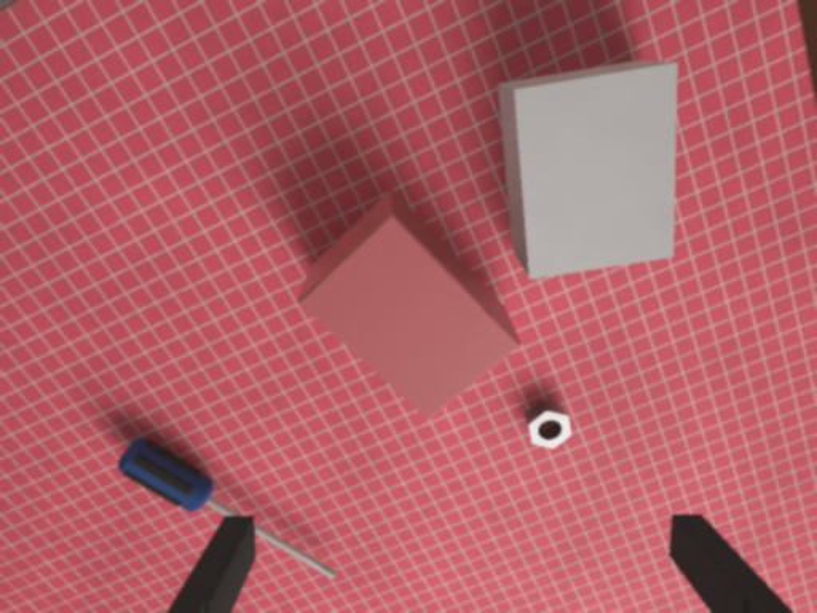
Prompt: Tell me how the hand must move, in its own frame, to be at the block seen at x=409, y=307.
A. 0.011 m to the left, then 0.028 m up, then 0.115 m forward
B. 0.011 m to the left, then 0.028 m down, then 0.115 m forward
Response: A.

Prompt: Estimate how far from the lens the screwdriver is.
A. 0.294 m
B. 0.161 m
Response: A.

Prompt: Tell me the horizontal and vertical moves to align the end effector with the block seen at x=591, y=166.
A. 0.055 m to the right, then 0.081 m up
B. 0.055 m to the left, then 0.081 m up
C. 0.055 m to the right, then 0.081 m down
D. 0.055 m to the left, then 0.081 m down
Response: A.

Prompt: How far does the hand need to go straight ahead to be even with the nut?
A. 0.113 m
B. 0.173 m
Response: B.

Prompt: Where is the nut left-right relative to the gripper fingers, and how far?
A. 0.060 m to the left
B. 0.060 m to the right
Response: B.

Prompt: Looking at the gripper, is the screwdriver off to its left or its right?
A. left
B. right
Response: A.

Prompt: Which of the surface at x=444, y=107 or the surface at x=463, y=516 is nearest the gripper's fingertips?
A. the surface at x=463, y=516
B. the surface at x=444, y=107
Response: B.

